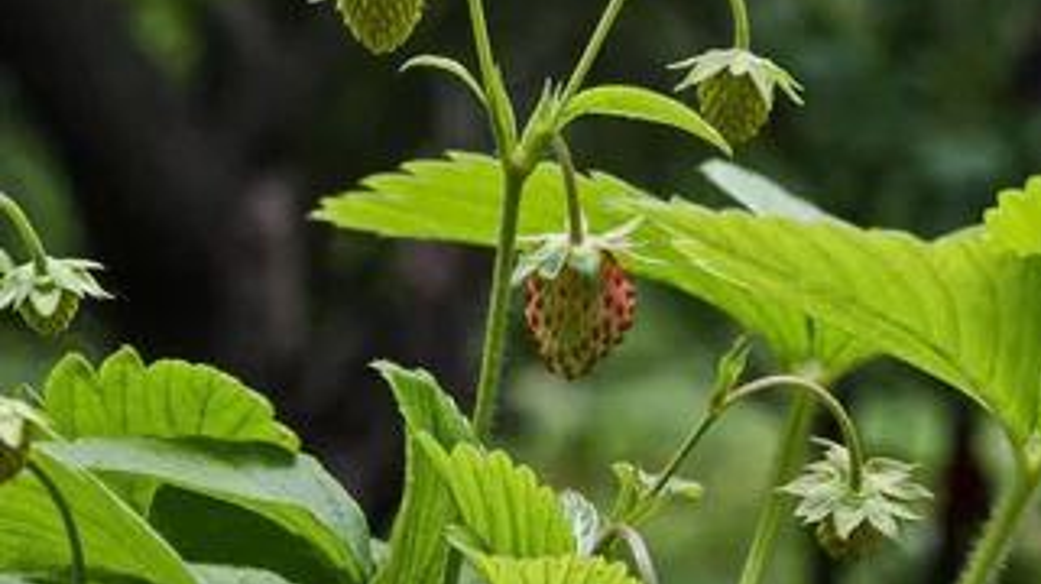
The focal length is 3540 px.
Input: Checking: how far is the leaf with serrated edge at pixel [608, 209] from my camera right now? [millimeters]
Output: Roughly 327 mm.
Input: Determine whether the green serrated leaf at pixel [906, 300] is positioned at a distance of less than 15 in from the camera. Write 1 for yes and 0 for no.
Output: 1
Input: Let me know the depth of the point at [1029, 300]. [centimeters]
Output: Looks like 29.8 cm.
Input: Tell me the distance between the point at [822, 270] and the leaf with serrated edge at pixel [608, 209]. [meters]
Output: Estimated: 0.040 m.
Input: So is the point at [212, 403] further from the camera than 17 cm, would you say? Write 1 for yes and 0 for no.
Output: 1
